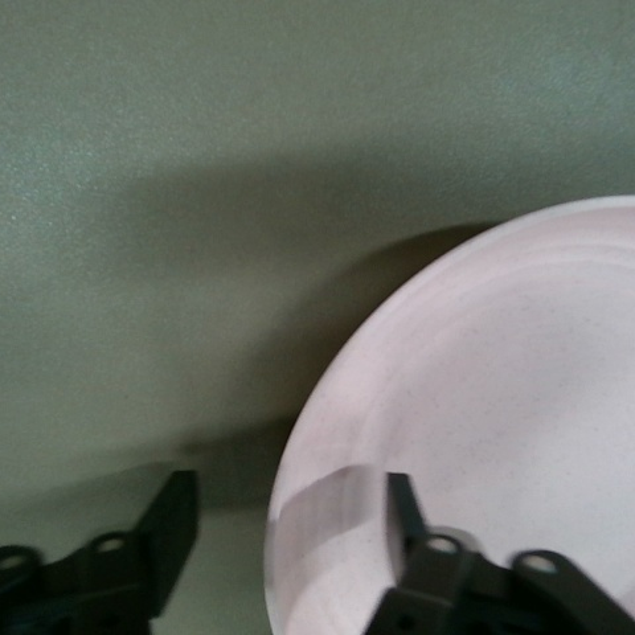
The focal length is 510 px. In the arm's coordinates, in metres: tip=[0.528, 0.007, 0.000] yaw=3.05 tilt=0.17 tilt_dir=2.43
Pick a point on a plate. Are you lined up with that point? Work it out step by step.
Plate: pixel (548, 377)
Spot straight below the gripper: (289, 517)
Gap right in the image ≈ 0.087 m
Gap up in the image ≈ 0.040 m
Image right, in the arm's axes = (cos(yaw), sin(yaw)) = (cos(3.05), sin(3.05)) = (-0.996, 0.091)
Image up, in the arm's axes = (-sin(yaw), cos(yaw)) = (-0.091, -0.996)
Move = gap right × image right + gap up × image up = 0.087 × (-0.996, 0.091) + 0.040 × (-0.091, -0.996) = (-0.090, -0.032) m
New position = tip + move = (0.528, 0.007) + (-0.090, -0.032) = (0.438, -0.025) m
Length of the move = √((-0.090)² + (-0.032)²) = 0.096 m
Lined up (within 0.02 m)? 0.096 ≥ 0.02, so no
